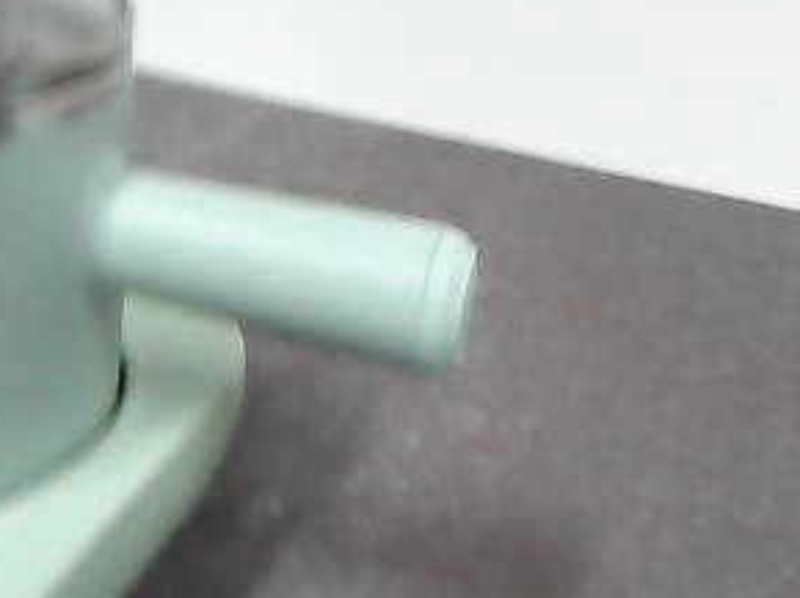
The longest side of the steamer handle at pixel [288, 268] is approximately 8.1 cm.
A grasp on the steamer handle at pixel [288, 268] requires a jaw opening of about 3.0 cm.
